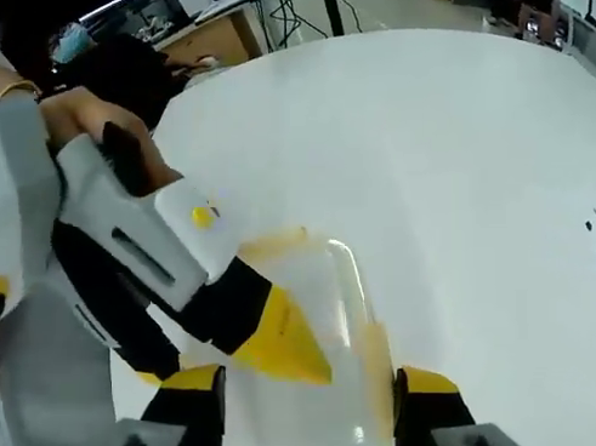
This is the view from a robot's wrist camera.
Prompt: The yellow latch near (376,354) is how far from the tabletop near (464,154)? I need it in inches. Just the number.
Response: 8.6

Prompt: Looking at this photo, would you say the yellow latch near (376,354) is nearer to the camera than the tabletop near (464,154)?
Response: Yes

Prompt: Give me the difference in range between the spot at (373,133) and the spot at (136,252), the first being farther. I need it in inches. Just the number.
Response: 7.7

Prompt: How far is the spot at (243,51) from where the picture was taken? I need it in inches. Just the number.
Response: 56.0

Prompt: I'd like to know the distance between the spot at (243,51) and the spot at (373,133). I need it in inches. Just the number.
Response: 64.6

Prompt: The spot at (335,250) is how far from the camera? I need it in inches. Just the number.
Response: 8.4

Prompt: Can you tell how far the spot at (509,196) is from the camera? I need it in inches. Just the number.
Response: 7.4

